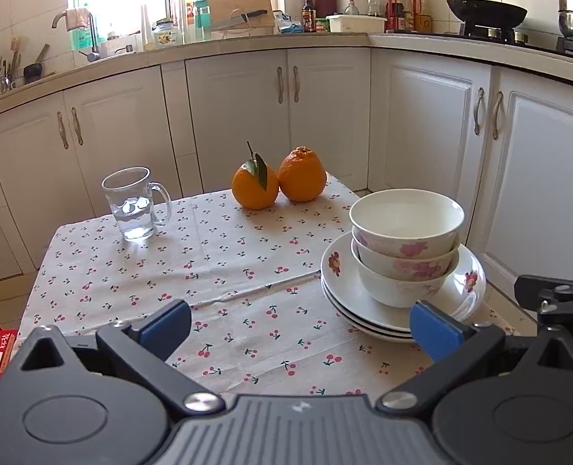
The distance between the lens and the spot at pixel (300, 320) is 35.1 centimetres.
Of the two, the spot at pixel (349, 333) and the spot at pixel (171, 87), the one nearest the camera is the spot at pixel (349, 333).
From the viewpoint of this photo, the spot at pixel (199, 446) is 4.4 centimetres away.
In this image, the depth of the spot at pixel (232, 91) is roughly 114.1 centimetres.
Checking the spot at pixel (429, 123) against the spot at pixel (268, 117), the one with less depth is the spot at pixel (429, 123).
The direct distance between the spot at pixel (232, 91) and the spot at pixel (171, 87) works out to 22.2 centimetres.
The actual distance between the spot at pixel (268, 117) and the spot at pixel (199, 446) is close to 128.9 centimetres.
